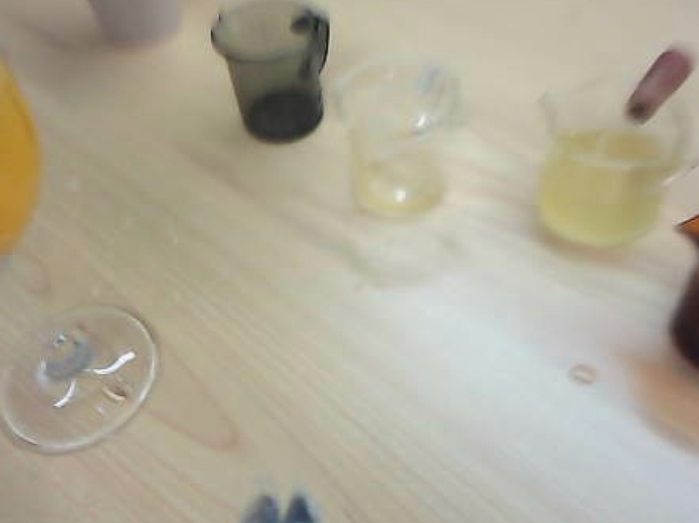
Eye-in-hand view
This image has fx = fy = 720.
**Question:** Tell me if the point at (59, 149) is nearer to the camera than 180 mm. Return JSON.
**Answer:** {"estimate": false}

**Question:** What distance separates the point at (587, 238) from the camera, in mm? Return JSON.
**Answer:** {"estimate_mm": 348}

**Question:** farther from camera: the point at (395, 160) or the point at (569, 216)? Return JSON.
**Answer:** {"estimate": "point at (395, 160)"}

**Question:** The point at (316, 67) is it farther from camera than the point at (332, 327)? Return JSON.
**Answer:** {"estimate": true}

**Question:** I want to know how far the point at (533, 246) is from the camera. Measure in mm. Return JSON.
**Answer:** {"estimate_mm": 358}

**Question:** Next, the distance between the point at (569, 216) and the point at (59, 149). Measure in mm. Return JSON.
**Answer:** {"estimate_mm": 298}

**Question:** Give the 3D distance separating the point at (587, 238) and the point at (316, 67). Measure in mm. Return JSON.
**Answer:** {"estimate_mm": 171}

